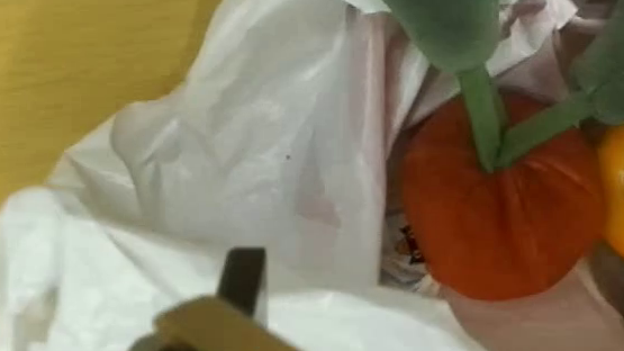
Point to a toy vegetable. Answer 'unknown' if you can't see it.
(502, 203)
How far off is the spot at (165, 266) from whoever took this picture?
I'd say 24.8 centimetres.
How far into the scene is the spot at (178, 198), counting from the camera?
About 35.8 centimetres from the camera.
